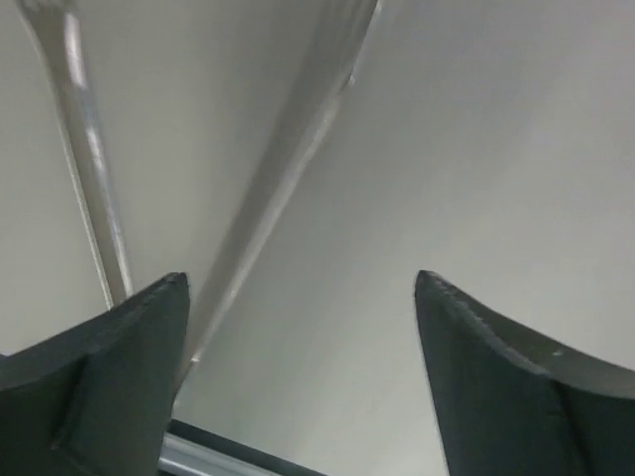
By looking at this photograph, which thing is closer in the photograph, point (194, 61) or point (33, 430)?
point (33, 430)

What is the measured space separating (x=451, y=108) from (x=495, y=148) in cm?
2.6

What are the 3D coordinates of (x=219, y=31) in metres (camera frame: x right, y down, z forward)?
(-0.041, -0.086, 0.199)

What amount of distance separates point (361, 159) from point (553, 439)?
0.16m

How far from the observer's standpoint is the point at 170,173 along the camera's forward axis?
231 millimetres

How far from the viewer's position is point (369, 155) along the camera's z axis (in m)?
0.22

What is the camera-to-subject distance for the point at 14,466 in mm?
61

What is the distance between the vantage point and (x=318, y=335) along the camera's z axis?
0.27m

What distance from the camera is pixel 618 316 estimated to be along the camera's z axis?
0.792ft

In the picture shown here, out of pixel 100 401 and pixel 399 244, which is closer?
pixel 100 401

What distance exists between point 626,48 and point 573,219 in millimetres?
73

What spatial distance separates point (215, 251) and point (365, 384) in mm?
113

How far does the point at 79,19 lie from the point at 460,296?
0.19 meters

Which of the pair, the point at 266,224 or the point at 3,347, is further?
the point at 3,347

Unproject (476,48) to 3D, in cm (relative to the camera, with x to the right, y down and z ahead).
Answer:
(6.3, -7.5, 19.3)

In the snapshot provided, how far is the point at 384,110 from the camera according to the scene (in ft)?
0.68

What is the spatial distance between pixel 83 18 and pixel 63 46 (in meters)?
0.02

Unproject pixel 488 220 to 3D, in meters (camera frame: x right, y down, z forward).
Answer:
(0.078, -0.008, 0.226)

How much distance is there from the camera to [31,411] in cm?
6.3

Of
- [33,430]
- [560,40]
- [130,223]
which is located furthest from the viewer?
[130,223]

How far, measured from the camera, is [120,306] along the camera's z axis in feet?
0.37

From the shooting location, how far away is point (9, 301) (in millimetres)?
280

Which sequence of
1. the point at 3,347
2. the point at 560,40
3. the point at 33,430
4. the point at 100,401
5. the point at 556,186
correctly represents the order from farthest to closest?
the point at 3,347 > the point at 556,186 > the point at 560,40 > the point at 100,401 > the point at 33,430
